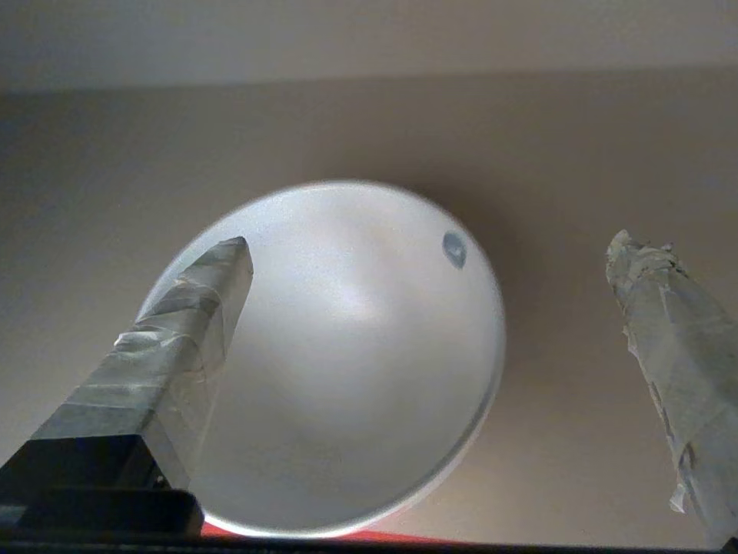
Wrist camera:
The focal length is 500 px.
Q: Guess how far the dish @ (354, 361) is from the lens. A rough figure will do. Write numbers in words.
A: Twenty centimetres
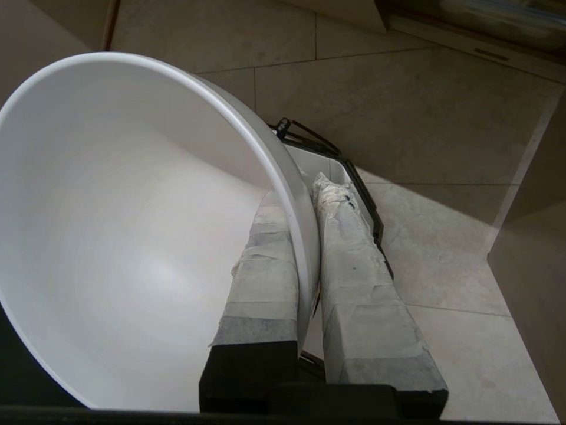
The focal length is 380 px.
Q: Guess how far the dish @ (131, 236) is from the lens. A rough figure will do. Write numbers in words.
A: Sixteen centimetres
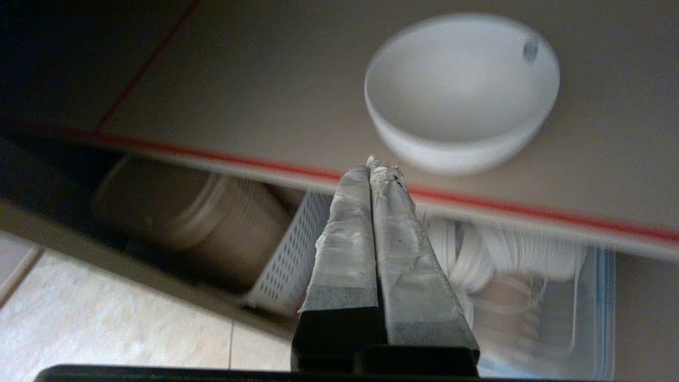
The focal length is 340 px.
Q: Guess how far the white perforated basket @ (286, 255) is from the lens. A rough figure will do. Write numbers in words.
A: Fifty-five centimetres
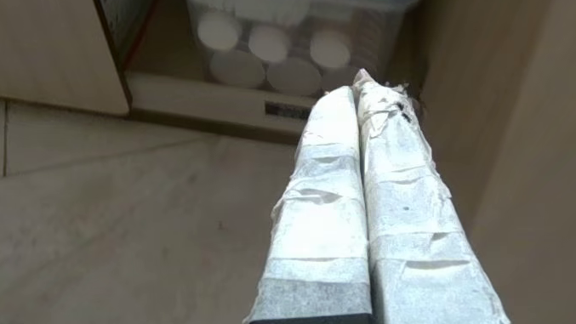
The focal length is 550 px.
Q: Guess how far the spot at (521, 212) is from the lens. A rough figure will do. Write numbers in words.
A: Thirty-seven centimetres
